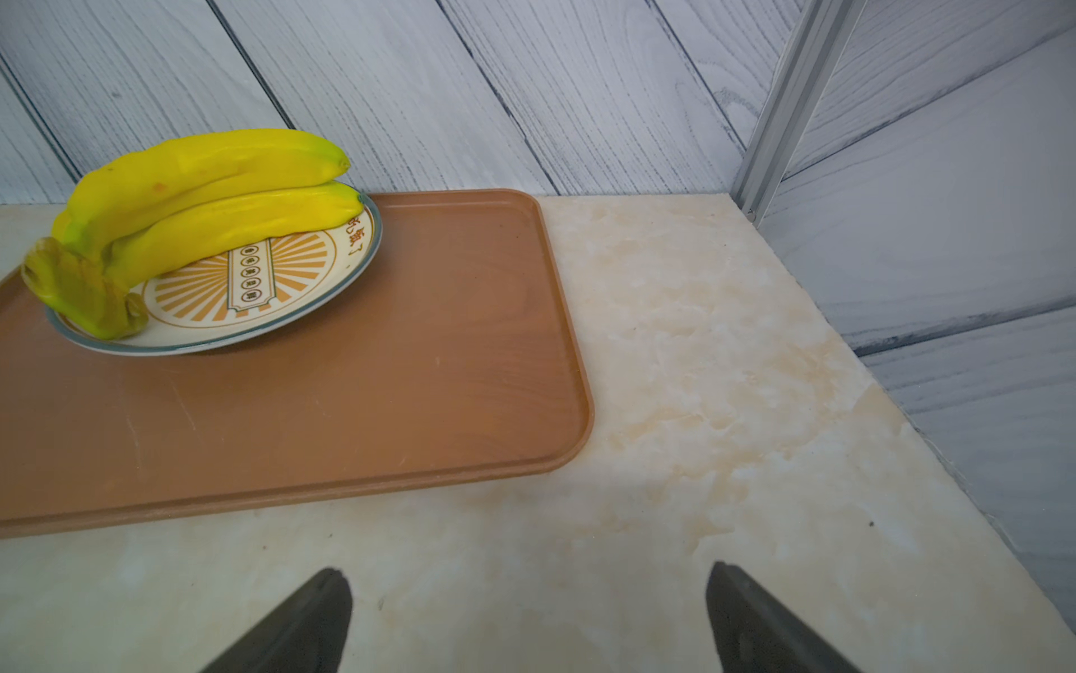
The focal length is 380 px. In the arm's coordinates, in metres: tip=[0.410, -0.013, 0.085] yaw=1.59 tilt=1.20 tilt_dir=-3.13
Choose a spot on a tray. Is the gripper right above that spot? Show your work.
Tray: at (348, 408)
Spot straight below the gripper: (530, 630)
Offset right in the image ≈ -0.102 m
Offset up in the image ≈ 0.095 m
Image right, in the arm's axes = (cos(yaw), sin(yaw)) = (cos(1.59), sin(1.59)) = (-0.019, 1.000)
Image up, in the arm's axes = (-sin(yaw), cos(yaw)) = (-1.000, -0.019)
Move = offset right * image right + offset up * image up = -0.102 * (-0.019, 1.000) + 0.095 * (-1.000, -0.019) = (-0.093, -0.104) m
New position = tip + move = (0.410, -0.013) + (-0.093, -0.104) = (0.317, -0.117) m
Length of the move = sqrt((-0.093)^2 + (-0.104)^2) = 0.140 m
Lined up (within 0.02 m)? 0.140 >= 0.02, so no
